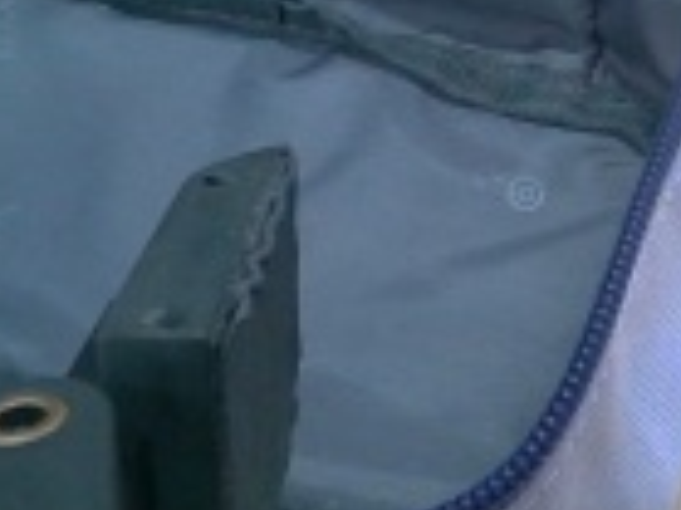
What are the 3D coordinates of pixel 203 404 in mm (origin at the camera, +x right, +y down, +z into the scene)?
(-9, 10, 72)

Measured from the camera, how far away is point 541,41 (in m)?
0.19

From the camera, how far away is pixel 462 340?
0.535ft

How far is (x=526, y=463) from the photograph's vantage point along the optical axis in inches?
4.44

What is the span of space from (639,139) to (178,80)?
92 mm

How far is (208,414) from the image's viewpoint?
0.238 ft

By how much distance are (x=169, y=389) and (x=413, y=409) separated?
89 millimetres

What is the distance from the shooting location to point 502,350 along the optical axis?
0.525ft

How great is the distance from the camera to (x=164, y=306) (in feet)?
0.25

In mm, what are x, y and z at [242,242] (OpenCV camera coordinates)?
(-7, -1, 84)

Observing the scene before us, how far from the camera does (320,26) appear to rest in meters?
0.21

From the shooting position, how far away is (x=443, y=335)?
16.4 centimetres

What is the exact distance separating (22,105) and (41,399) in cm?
15.9

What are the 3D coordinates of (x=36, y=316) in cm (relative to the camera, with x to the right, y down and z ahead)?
(-5.1, 1.0, 18.6)

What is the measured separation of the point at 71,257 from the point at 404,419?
0.235ft

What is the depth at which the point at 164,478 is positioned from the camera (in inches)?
2.93

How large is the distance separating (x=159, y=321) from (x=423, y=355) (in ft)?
0.31

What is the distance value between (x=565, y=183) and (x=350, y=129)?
0.138 ft
